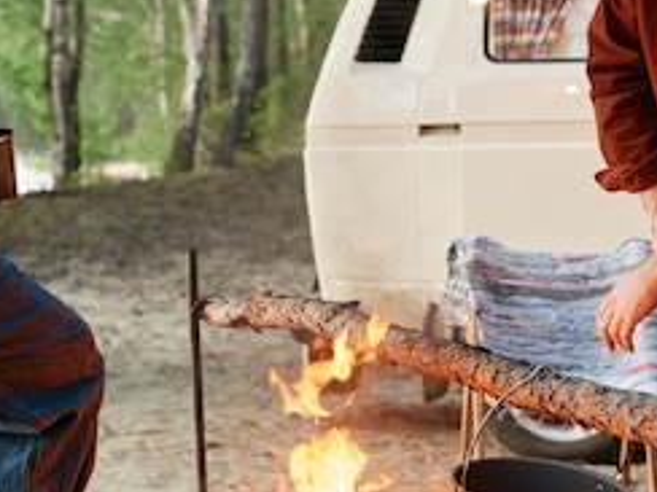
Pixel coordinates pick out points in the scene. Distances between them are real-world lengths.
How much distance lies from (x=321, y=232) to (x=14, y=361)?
2863 millimetres

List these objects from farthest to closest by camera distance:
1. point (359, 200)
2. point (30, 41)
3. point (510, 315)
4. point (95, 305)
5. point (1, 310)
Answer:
point (30, 41)
point (95, 305)
point (359, 200)
point (510, 315)
point (1, 310)

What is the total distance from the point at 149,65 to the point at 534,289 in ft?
95.1

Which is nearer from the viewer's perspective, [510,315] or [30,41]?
[510,315]

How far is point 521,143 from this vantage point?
5178 mm

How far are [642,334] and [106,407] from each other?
108 inches

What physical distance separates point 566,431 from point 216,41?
1826 cm

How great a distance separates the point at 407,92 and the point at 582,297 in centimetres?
115

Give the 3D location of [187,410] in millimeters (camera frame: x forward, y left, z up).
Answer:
(6205, 631, -738)

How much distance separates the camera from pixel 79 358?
2.77 meters

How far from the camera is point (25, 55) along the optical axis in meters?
33.6

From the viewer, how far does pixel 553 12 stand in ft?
17.2

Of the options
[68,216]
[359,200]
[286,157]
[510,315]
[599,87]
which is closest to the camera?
[599,87]

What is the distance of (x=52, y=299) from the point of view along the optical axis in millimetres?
2712

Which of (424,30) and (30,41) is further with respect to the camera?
(30,41)

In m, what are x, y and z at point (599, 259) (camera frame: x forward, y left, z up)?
(4.80, -0.97, -0.05)

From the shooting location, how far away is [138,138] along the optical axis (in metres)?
36.0

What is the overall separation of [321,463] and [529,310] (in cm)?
152

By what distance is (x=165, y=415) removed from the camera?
20.2ft

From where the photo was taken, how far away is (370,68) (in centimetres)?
542

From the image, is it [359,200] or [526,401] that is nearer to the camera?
[526,401]

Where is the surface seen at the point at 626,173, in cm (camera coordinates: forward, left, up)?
(319, -71, 17)

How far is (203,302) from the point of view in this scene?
323 cm
